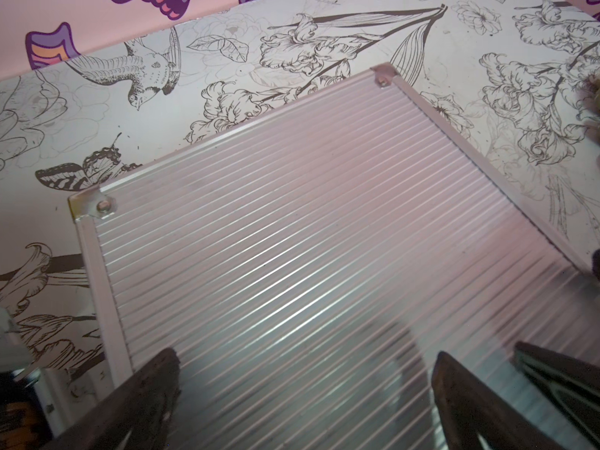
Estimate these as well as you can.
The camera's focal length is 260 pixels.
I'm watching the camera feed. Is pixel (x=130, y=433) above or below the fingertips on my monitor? Below.
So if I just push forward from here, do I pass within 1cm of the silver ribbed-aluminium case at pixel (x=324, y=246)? No.
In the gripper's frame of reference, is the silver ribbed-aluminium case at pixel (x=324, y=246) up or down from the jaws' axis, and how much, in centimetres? Up 2.3cm.
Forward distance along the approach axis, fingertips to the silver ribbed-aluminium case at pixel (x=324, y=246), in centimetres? 4.1cm.
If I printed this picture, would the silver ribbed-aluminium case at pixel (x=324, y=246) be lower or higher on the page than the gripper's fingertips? Higher.
